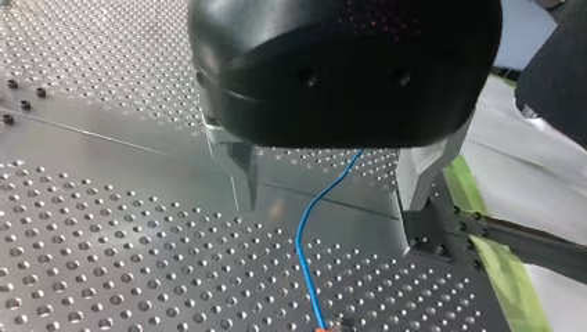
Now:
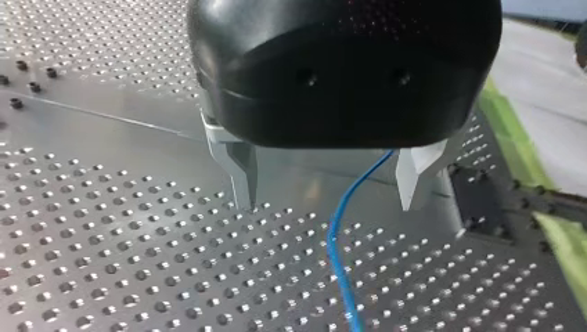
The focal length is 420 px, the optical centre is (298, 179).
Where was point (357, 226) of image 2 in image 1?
[318, 241]
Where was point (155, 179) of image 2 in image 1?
[139, 194]
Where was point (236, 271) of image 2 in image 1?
[211, 277]
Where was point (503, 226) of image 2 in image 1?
[443, 245]
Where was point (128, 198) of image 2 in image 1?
[113, 210]
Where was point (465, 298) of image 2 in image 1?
[407, 305]
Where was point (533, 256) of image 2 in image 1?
[467, 272]
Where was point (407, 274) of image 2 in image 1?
[359, 284]
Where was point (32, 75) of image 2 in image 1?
[22, 93]
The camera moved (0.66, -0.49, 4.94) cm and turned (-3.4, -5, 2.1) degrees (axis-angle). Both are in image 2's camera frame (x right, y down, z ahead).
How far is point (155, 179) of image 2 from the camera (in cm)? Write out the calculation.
In image 1: (139, 194)
Lens distortion: small
Corrected for the turn = (139, 194) rotated by (3.4, 5, -2.1) degrees = (180, 174)
Disparity in x = 180 - 155 = 25 px
Pixels from centre = 180 - 298 = -118 px
Depth = (focal length * move right - pixels from centre * move ahead) / disparity = (420 * 0.66 - (-118) * 4.94) / 25 = (277.2 - (-582.92)) / 25 = 860.12 / 25 = 34.4 cm
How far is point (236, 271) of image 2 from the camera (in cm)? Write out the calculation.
In image 1: (211, 277)
Lens distortion: small
Corrected for the turn = (211, 277) rotated by (3.4, 5, -2.1) degrees = (253, 252)
Disparity in y = 252 - 271 = -19 px
Pixels from centre = 252 - 179 = 73 px
Depth = (focal length * move down - pixels from centre * move ahead) / disparity = (420 * (-0.49) - 73 * 4.94) / (-19) = (-205.8 - 360.62) / (-19) = -566.42 / (-19) = 29.8 cm
